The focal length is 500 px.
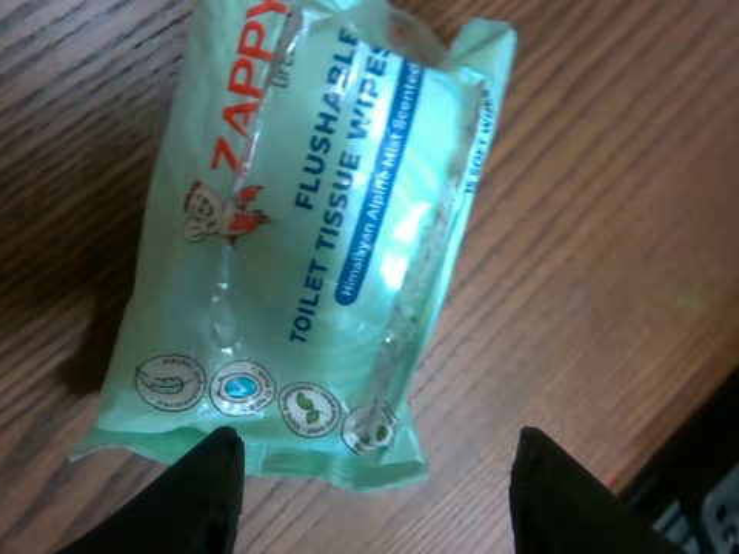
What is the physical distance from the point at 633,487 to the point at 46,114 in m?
0.264

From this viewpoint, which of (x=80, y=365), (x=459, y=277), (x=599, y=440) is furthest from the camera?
(x=599, y=440)

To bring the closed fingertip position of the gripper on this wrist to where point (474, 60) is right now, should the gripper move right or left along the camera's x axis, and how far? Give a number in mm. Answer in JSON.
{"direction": "right", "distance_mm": 23}

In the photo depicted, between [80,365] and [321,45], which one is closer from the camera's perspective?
[321,45]

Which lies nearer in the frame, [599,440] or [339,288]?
[339,288]

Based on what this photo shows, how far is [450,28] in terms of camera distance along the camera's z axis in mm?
135

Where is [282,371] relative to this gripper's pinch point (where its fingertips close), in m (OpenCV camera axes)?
(-0.018, -0.014, 0.012)

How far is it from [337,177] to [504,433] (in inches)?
5.36

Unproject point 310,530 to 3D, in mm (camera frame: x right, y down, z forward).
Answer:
(-20, 84, 164)

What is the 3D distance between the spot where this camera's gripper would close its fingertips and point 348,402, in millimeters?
17

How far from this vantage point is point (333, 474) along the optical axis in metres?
0.121

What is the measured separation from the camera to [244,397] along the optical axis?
0.109 meters

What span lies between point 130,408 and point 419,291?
0.066 m

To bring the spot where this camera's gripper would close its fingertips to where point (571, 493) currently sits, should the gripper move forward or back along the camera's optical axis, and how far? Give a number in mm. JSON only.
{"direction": "back", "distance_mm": 27}

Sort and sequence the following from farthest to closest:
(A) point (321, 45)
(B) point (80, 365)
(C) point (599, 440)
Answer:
(C) point (599, 440)
(B) point (80, 365)
(A) point (321, 45)

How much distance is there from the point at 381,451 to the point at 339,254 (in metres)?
0.050

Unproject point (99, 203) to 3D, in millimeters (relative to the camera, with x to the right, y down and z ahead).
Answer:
(-61, -17, 113)

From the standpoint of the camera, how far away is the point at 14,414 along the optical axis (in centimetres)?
11.8

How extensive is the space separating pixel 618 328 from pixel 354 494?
12.1 centimetres

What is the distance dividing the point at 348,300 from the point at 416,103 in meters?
0.040

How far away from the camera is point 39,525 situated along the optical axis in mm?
127

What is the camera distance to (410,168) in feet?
0.312

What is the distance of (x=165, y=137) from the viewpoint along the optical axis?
97 mm

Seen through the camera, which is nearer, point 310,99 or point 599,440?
point 310,99

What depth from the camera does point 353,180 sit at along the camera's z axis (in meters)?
0.093

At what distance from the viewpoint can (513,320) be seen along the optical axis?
175mm

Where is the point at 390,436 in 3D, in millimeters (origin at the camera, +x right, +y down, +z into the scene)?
(5, 36, 114)
